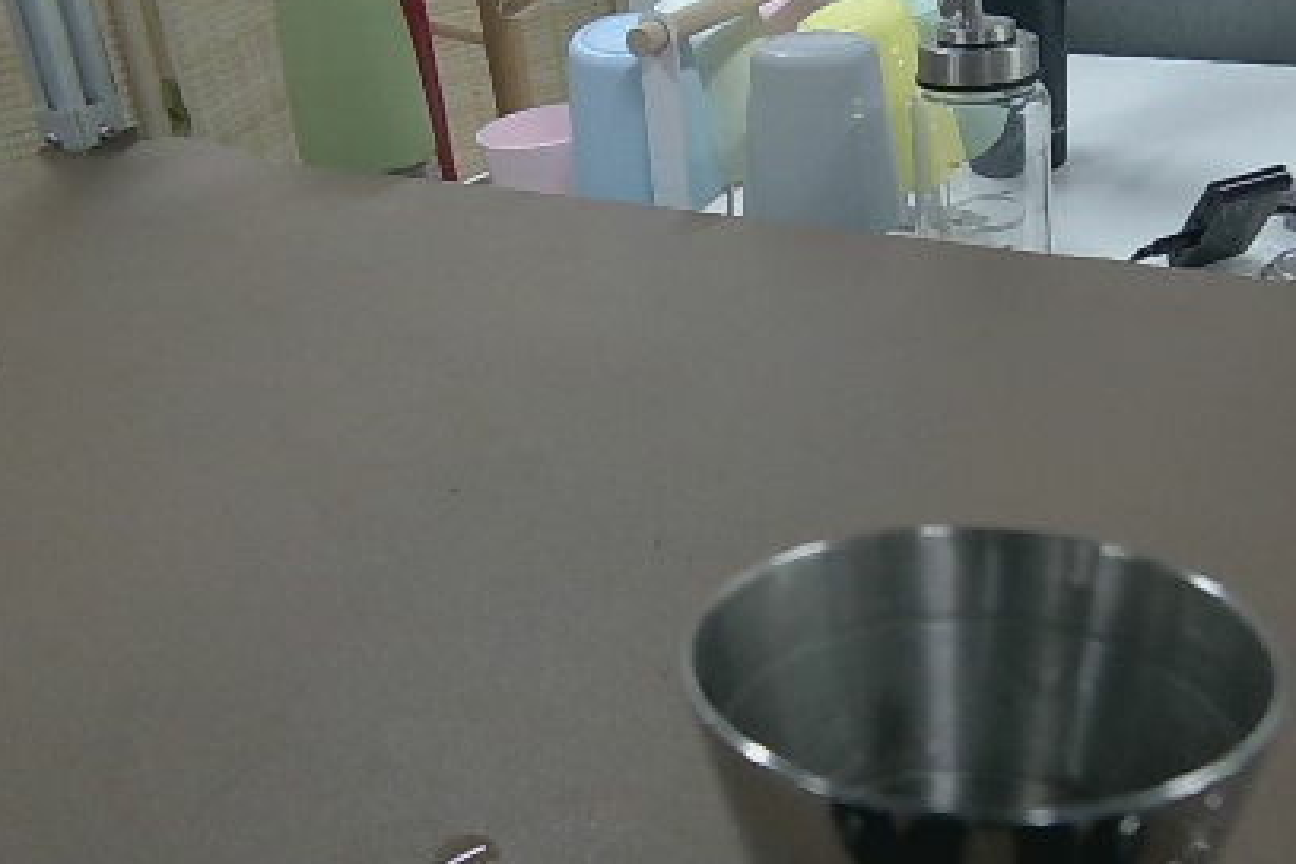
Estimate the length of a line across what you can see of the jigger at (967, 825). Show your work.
Physical size ≈ 4.8 cm
Opposite edges: (738, 825), (1227, 825)
Size in pixels = 1227 - 738 = 489 px
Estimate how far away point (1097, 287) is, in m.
0.53
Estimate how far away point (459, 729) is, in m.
0.33
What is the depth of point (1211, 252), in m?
0.79
